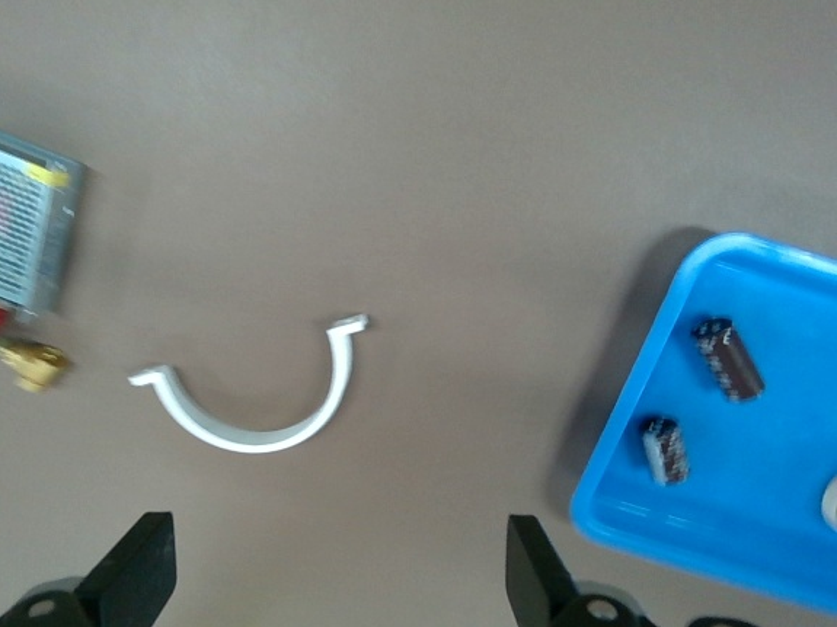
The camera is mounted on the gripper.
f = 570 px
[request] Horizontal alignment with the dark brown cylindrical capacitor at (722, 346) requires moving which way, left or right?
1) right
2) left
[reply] 1)
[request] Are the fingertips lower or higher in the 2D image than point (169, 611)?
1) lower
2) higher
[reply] 2)
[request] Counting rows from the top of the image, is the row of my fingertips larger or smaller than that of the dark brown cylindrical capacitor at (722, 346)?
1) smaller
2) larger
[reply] 2)
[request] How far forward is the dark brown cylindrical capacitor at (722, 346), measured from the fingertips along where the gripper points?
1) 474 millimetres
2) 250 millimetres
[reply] 2)
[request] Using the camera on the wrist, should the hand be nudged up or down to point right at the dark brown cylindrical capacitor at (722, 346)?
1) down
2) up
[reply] 2)
